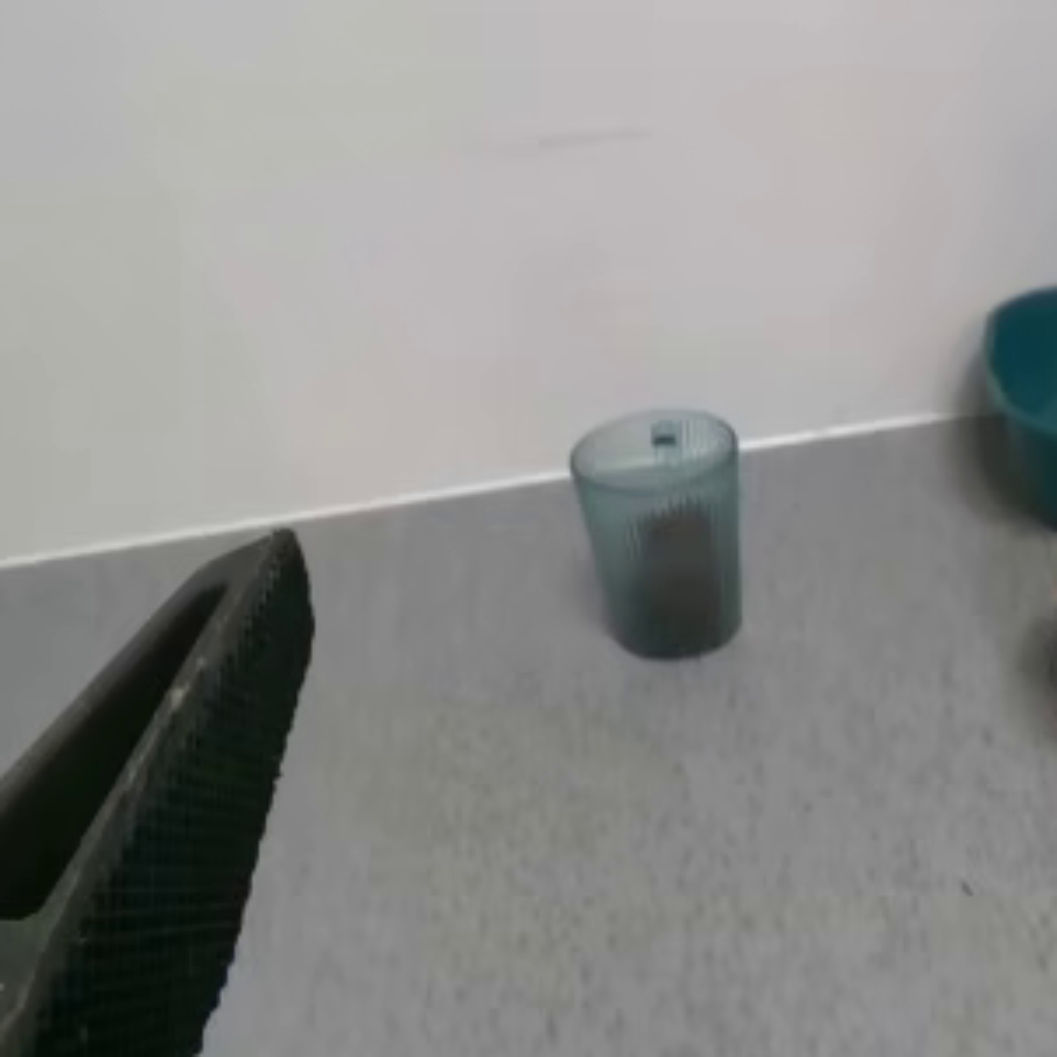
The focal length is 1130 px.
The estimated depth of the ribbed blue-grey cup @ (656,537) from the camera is 55 centimetres.
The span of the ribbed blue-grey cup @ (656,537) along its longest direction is 13 centimetres.
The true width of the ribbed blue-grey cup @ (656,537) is 7 centimetres.
